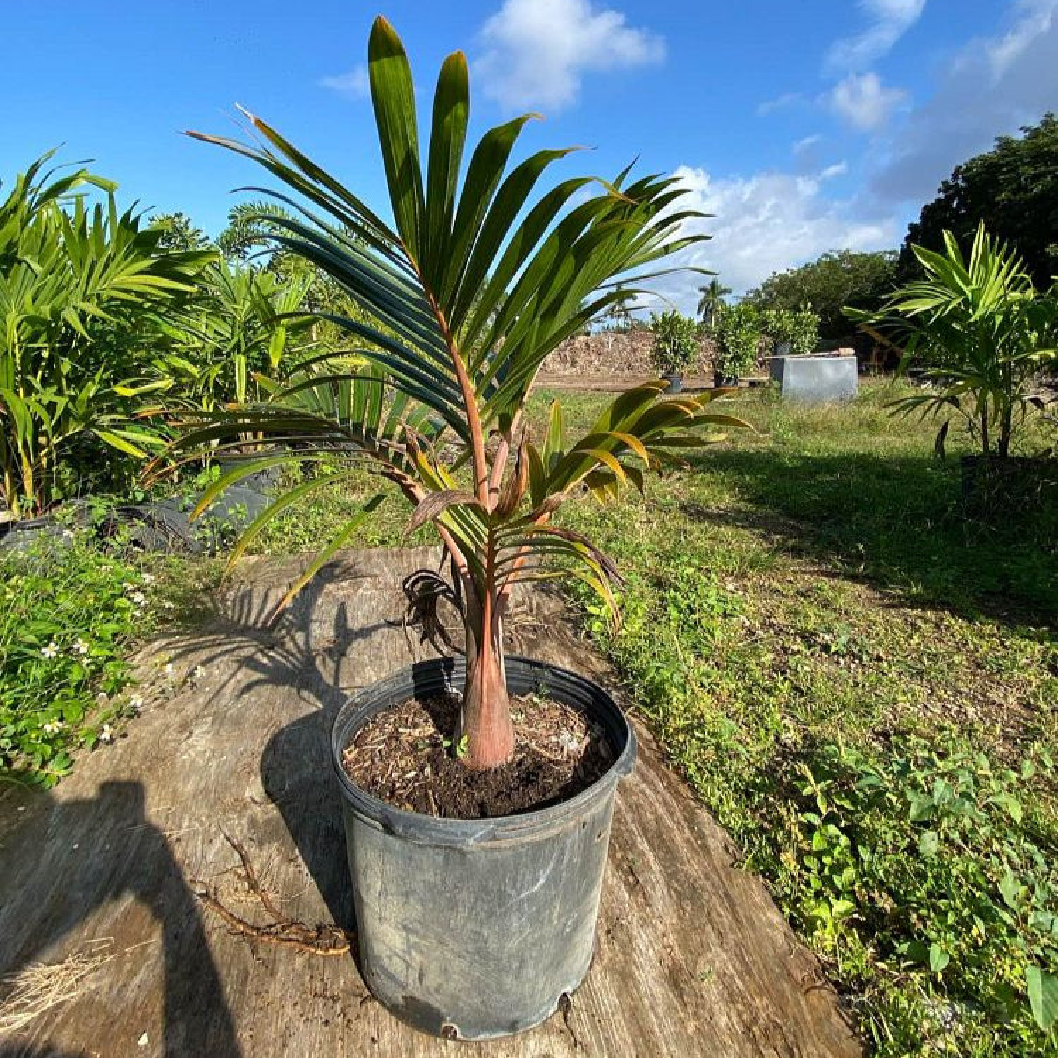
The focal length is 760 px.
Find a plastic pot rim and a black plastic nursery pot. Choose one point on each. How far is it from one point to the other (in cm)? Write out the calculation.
Plastic pot rim: pixel (491, 824), depth ≈ 84.0 cm
Black plastic nursery pot: pixel (477, 878), depth ≈ 86.5 cm
Offset across the image ≈ 7.3 cm
Depth offset = 86.5 − 84.0 = 2.5 cm
Total distance = √(offset across the image² + depth offset²) = √(7.3² + 2.5²) = 7.7 cm
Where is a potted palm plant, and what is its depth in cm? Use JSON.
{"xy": [491, 519], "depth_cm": 82.9}
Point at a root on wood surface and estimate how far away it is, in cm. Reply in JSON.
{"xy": [277, 920], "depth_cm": 113.5}
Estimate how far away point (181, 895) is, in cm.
118.8
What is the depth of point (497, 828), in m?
0.840
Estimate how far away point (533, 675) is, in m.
1.170
